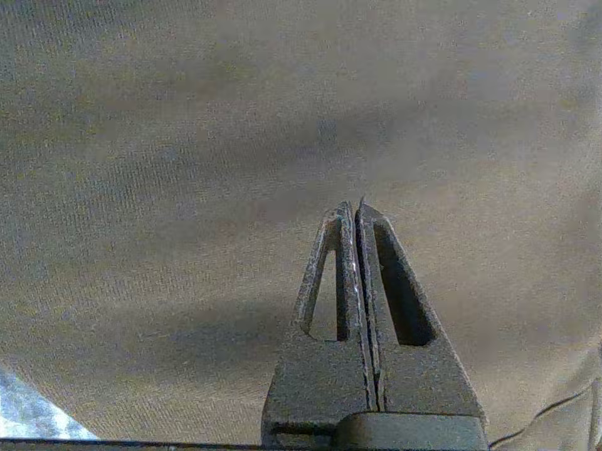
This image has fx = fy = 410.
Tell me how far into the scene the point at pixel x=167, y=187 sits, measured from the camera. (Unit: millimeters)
Approximately 127 mm
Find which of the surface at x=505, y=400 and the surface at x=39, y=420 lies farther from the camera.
The surface at x=505, y=400
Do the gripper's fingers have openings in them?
Yes, one in each.
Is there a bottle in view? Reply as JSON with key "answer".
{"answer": "no"}
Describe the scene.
A dark two-fingered gripper points up from the bottom of the view, its fingers together. Behind it, brownish-grey fabric with soft folds and shadows fills most of the picture. A bright, pale blue and white patch shows in the lower left corner.
